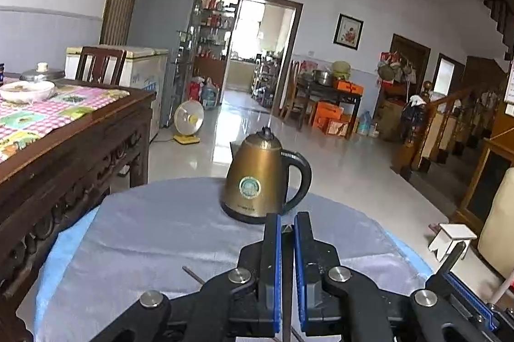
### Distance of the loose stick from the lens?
0.476 m

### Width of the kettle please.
0.211 m

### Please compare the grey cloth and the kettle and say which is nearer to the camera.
The grey cloth

